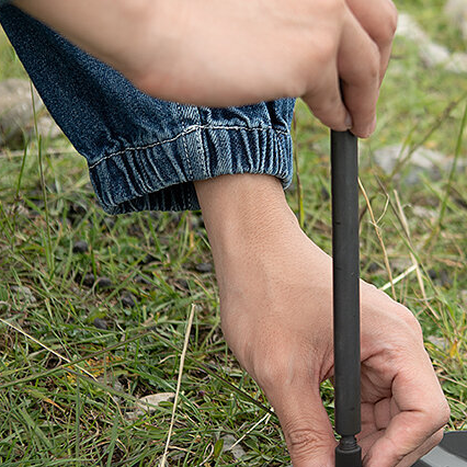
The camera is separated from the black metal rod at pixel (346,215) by 68.4 centimeters.
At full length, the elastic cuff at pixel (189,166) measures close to 9.7 centimeters.
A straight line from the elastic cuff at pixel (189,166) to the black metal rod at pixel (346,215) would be 9.6 centimeters long.
